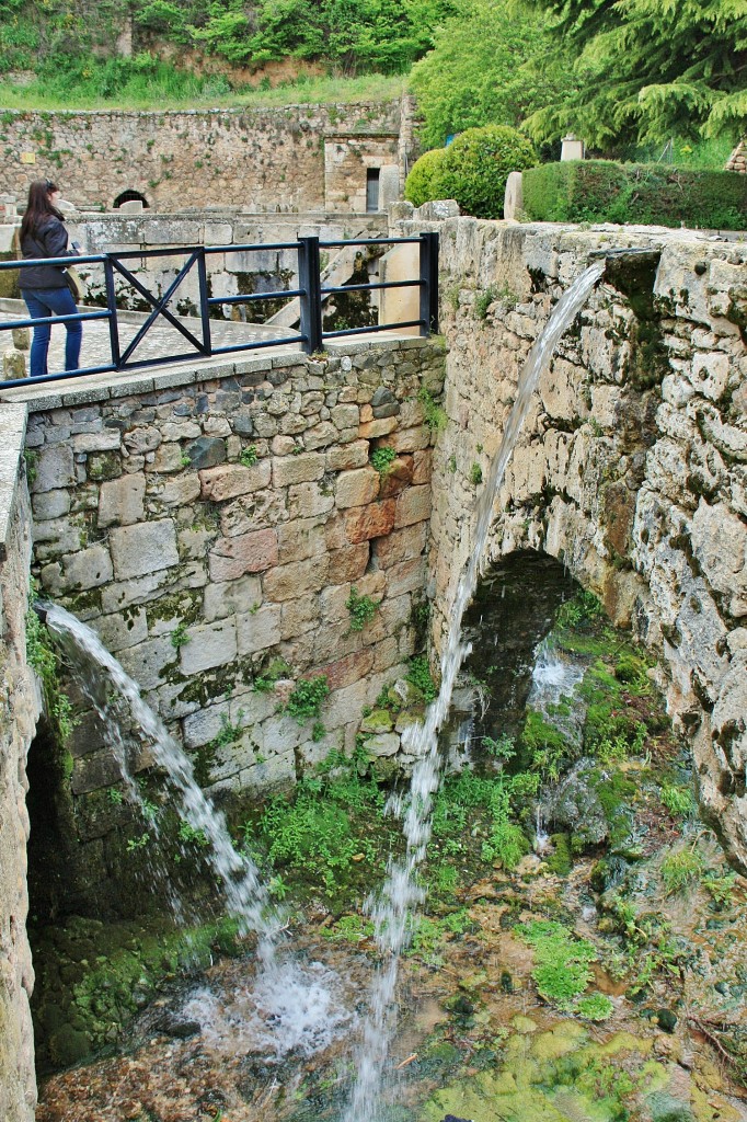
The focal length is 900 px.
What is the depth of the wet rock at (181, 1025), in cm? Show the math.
Opposite edges: (159, 1019), (200, 1034)
Actual size ≈ 24.0 cm
Apparent size = √((200 - 159)² + (1034 - 1019)²) = 44 px
Distance from the camera = focal length · actual size / apparent size = 900 · 24.0 / 44 = 490.9 cm
